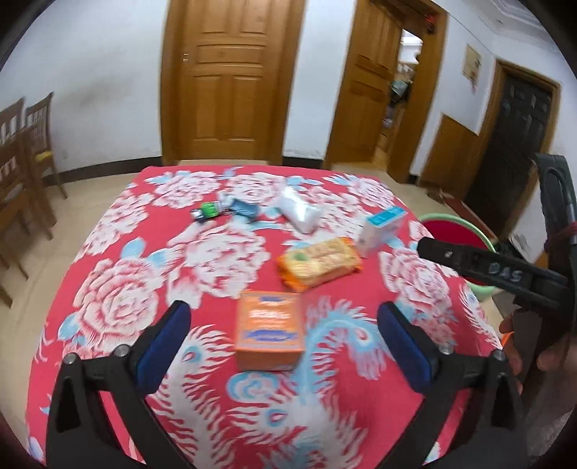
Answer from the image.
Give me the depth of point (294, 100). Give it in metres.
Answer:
Somewhere near 1.389 metres.
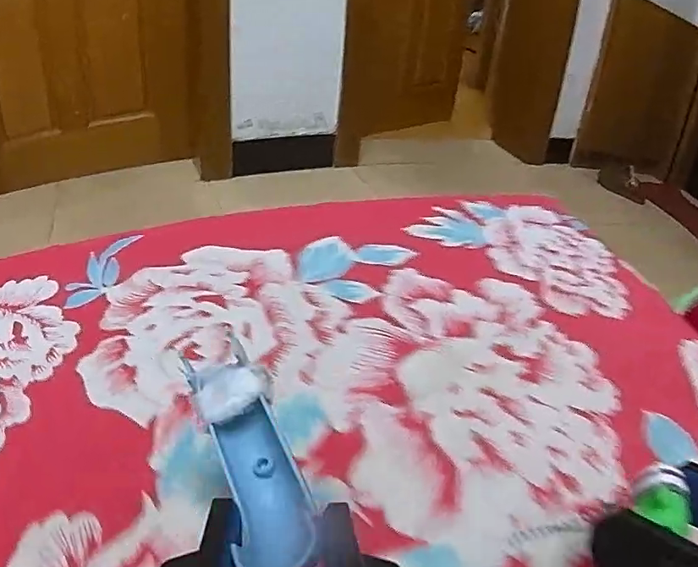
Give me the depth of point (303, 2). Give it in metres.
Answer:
Somewhere near 1.393 metres.
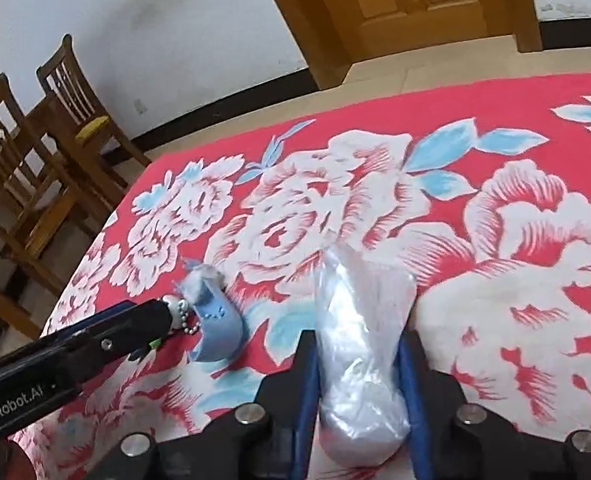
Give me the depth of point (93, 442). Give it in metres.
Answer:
Somewhere near 0.173 metres.
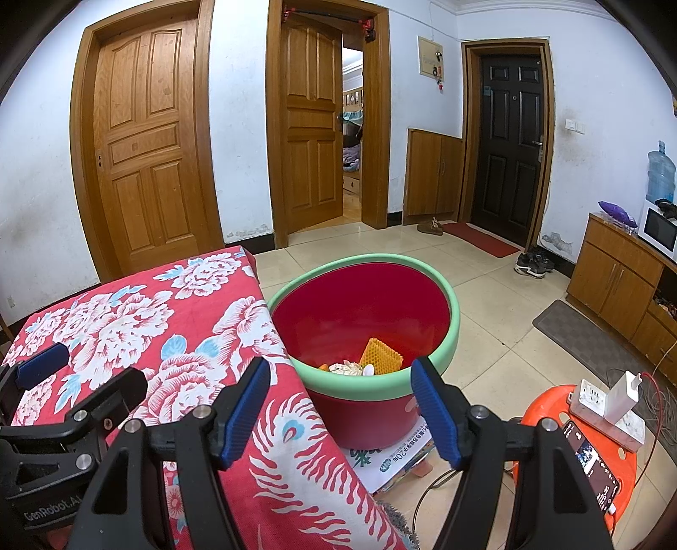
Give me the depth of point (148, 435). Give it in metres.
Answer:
Somewhere near 0.058 metres.
